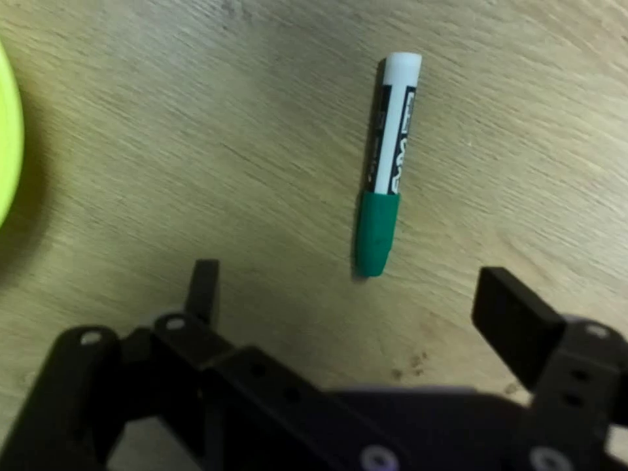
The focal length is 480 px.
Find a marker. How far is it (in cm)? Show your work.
Position in the image: (379, 203)
Opposite edges: (368, 276), (403, 52)
Size in pixels = √((403 - 368)² + (276 - 52)²) = 227 px
Physical size ≈ 13.0 cm
Depth = focal length · physical size / size in pixels = 480 · 13.0 / 227 = 27.5 cm
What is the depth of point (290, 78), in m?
0.275
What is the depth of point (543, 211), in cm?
30.6
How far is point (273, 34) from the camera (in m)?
0.268
